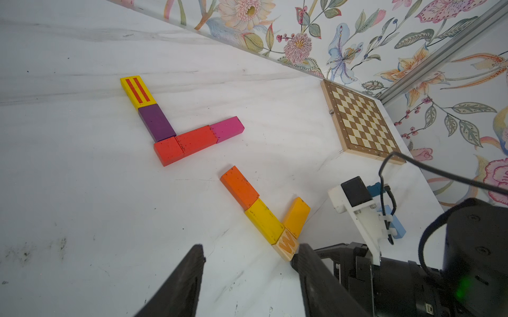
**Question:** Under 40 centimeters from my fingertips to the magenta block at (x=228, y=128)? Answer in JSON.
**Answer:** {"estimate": true}

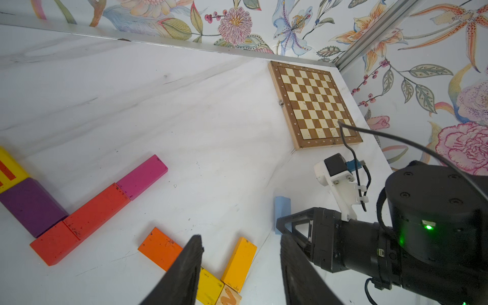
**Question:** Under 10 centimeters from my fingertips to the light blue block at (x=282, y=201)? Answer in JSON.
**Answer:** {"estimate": false}

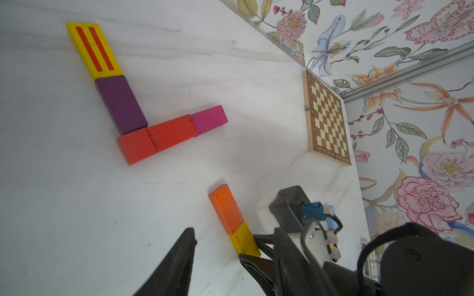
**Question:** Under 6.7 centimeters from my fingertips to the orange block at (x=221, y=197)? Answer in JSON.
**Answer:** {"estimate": false}

